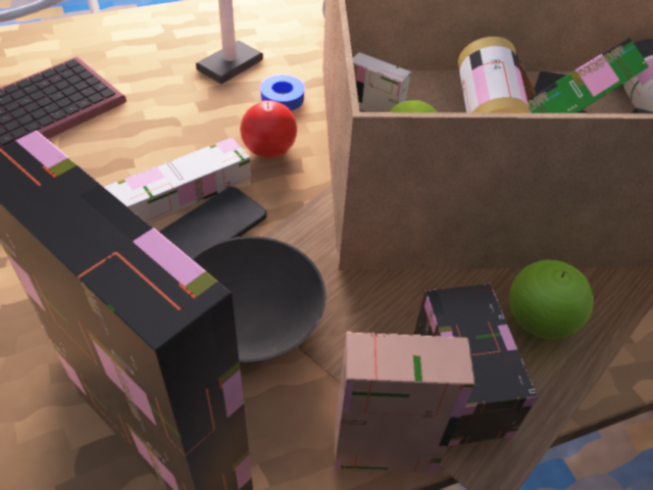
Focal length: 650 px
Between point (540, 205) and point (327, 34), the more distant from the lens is point (327, 34).
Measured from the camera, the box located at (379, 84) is 89.2 cm away.
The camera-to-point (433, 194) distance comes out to 66.1 cm.
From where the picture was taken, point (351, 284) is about 73.5 cm away.
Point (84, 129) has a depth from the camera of 89.2 cm.
